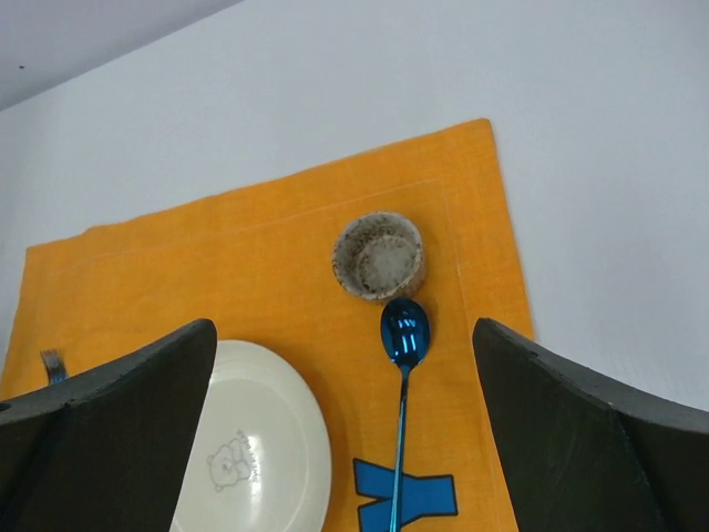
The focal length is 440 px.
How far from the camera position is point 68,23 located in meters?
0.563

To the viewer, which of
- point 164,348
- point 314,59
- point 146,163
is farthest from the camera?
point 146,163

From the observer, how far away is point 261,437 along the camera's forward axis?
35.6cm

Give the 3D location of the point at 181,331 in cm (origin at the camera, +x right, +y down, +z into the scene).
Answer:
(-5.2, 1.9, 12.9)

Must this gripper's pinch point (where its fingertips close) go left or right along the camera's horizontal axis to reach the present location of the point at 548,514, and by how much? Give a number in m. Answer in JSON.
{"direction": "right", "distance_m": 0.047}

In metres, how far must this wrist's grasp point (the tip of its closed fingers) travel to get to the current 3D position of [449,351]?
0.197

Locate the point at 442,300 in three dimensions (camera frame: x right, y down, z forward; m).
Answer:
(0.069, 0.024, 0.341)

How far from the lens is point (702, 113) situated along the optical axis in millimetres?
317

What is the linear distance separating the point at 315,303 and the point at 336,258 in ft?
0.180

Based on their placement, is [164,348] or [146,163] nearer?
[164,348]

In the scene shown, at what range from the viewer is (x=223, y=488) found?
1.166ft

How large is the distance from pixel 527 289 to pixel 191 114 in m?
0.429

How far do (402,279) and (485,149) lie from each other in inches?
5.25

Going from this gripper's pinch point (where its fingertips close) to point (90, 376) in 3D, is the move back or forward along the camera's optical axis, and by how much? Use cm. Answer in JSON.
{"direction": "back", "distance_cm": 5.5}

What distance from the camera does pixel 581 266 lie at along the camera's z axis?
1.031 ft

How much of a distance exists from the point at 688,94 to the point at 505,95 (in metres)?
0.133

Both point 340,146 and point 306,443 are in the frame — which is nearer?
point 306,443

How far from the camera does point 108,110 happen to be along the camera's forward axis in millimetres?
582

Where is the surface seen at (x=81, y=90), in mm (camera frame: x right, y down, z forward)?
(-395, -259, 620)

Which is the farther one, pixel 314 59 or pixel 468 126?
pixel 314 59

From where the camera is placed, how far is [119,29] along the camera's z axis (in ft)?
1.887

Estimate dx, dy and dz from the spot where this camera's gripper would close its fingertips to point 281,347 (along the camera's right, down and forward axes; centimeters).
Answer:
(-5.9, 4.7, 22.9)

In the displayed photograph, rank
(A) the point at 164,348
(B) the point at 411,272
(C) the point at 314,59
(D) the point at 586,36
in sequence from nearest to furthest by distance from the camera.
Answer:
(A) the point at 164,348, (B) the point at 411,272, (D) the point at 586,36, (C) the point at 314,59

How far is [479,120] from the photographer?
37.9cm

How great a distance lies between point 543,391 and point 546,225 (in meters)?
0.264

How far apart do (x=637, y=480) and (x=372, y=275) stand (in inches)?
11.88

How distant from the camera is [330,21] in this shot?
484mm
